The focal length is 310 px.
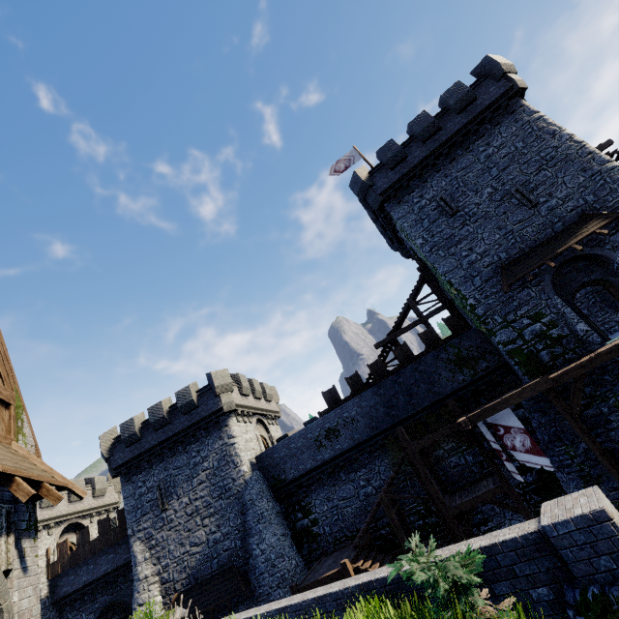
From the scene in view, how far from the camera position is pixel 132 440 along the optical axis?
76.2ft

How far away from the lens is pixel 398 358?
2131cm

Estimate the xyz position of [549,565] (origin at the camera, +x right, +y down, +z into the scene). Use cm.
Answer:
(406, 432, 522)

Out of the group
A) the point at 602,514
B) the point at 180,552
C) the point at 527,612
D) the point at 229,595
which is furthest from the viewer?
the point at 180,552

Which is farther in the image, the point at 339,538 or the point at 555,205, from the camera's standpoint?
the point at 339,538

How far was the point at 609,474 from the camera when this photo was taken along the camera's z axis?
12453mm

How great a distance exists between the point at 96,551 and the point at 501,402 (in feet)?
102

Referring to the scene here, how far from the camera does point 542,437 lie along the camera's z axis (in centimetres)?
1430

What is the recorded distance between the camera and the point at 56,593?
79.5 feet

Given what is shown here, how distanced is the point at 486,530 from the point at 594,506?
15.4m

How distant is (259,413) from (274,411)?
3522 millimetres

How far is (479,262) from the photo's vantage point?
58.2 feet

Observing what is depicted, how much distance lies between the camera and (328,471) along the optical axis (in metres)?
20.4

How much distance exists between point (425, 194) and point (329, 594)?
20450mm

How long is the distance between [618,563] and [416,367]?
1535 cm

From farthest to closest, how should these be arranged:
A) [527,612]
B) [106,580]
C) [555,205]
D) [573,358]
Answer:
[106,580], [555,205], [573,358], [527,612]

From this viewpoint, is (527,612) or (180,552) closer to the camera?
(527,612)

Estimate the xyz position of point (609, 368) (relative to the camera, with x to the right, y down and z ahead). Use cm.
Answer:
(1336, 265, 1377)

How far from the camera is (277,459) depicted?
72.1 ft

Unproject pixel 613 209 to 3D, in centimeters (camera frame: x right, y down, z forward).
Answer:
(1506, -496, 1532)

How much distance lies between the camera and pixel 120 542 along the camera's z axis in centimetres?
2434

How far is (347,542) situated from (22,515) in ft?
58.6

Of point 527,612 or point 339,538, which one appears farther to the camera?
point 339,538
